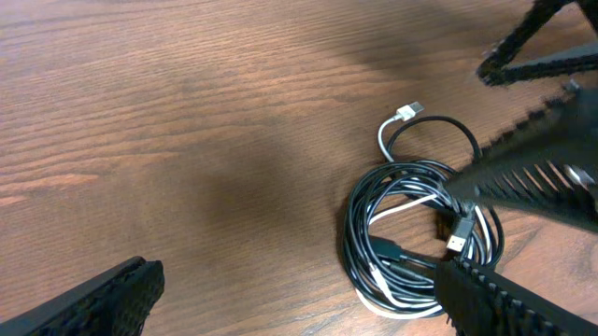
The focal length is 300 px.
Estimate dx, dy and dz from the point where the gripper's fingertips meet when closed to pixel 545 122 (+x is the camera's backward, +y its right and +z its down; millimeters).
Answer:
(-3, 81, -49)

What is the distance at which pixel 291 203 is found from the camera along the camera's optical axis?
0.275m

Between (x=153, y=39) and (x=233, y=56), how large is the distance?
95 mm

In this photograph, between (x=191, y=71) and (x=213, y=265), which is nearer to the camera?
(x=213, y=265)

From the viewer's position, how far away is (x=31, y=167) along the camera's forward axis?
280mm

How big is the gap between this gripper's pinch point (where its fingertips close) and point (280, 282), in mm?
166

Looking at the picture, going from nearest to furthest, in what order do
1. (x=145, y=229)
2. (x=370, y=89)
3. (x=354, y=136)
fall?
(x=145, y=229), (x=354, y=136), (x=370, y=89)

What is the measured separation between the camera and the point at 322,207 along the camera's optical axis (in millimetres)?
275

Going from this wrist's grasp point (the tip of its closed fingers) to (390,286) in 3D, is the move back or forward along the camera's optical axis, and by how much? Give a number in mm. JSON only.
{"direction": "forward", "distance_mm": 138}

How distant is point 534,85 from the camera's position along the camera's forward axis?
13.26 inches

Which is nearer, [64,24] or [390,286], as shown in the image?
[390,286]

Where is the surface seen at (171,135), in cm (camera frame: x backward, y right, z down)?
(-29.7, -12.8, -3.2)

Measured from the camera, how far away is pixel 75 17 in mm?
352

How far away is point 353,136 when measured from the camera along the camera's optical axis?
303 mm

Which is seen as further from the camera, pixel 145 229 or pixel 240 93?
pixel 240 93

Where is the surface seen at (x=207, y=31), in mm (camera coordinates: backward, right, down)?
(-350, -109, -159)

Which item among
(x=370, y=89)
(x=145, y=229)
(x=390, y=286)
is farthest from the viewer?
(x=370, y=89)

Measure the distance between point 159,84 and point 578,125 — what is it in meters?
0.336

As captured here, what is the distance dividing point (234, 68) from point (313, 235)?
0.652 feet

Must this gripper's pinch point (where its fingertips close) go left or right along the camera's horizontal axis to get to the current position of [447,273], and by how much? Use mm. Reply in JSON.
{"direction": "right", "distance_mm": 46}

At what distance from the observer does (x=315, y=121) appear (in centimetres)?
30.9

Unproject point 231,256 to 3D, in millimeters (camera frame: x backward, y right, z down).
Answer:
(-256, -59, 74)

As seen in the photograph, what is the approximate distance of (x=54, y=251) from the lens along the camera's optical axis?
0.826ft

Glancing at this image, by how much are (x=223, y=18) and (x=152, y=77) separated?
11.1 cm

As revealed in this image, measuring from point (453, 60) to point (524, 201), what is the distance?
267mm

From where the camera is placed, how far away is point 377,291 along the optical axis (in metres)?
0.242

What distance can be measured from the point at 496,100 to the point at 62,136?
0.448 meters
